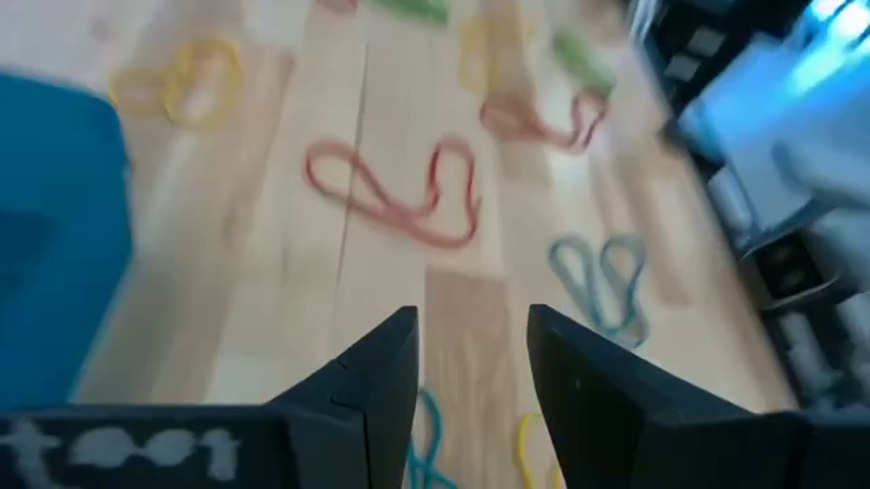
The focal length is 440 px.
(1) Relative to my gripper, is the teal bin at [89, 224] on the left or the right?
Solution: My answer: left.
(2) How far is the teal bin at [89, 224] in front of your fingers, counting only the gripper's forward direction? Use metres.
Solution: Around 0.04 metres to go.
